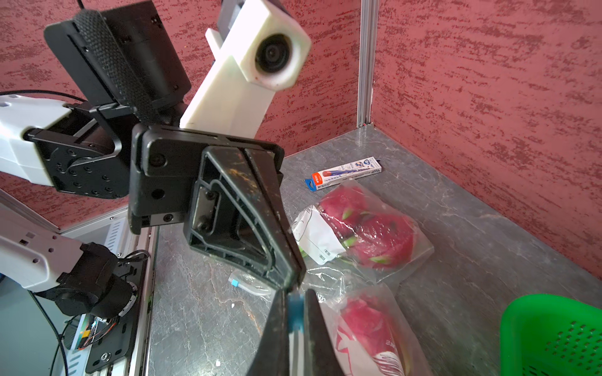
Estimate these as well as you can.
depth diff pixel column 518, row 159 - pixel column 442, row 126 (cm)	-12
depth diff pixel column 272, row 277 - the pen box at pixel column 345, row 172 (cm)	-47
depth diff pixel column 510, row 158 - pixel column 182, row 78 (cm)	23
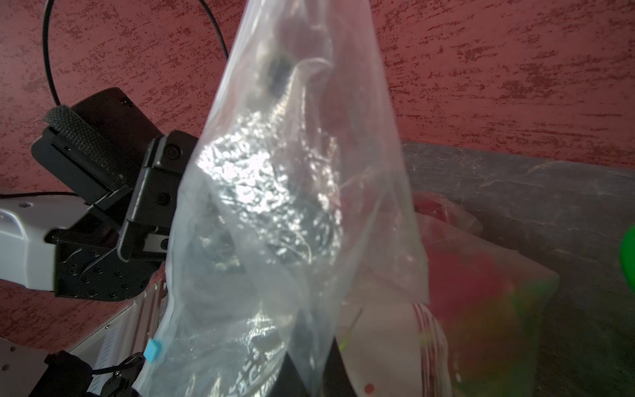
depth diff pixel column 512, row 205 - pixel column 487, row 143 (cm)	-12
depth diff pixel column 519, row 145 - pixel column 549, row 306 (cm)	17
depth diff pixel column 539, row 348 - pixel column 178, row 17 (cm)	-26
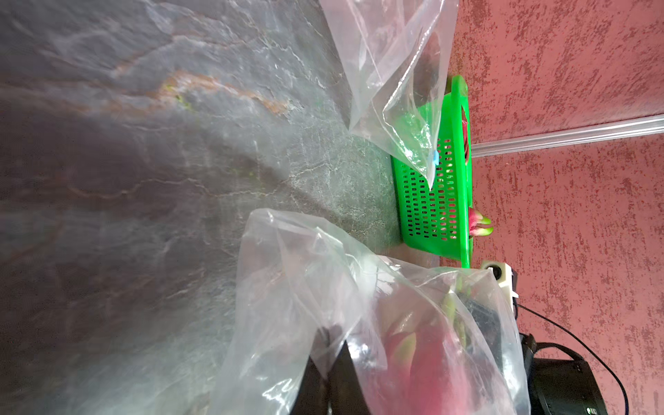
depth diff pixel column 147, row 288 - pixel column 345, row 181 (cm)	-14
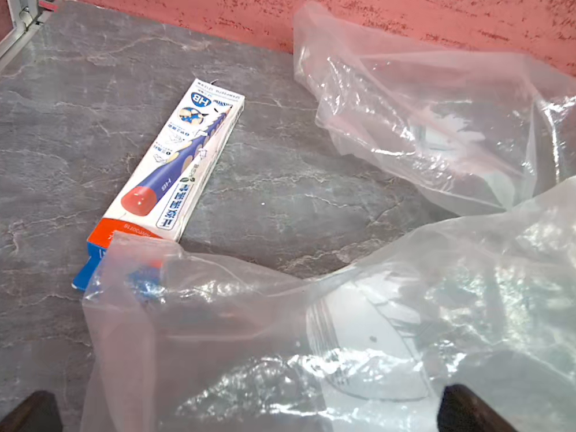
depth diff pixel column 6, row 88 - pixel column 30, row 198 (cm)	5
